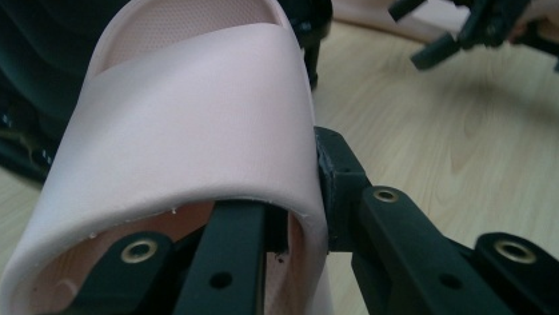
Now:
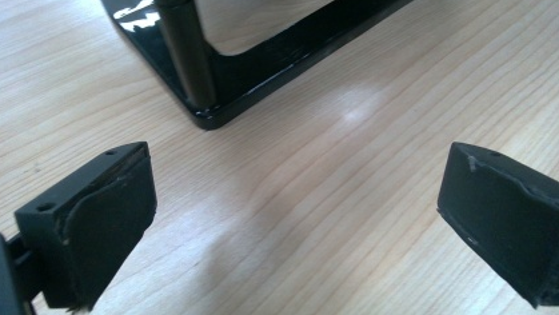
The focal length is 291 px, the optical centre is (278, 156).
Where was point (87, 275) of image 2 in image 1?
on the gripper
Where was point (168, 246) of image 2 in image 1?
out of view
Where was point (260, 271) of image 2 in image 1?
out of view
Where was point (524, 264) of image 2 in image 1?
on the gripper
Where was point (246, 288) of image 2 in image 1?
out of view
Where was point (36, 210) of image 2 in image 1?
on the gripper
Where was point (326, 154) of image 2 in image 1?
hidden
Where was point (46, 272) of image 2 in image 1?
on the gripper
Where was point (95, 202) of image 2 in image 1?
on the gripper
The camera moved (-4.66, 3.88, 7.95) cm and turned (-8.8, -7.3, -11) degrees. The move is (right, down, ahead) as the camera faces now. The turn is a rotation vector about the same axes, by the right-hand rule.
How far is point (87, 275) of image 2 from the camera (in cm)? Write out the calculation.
In image 1: it moves with the camera, so can't triangulate
Estimated depth ≈ 6.3 cm
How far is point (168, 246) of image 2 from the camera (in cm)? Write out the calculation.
In image 1: out of view, so can't triangulate
Estimated depth ≈ 14.2 cm
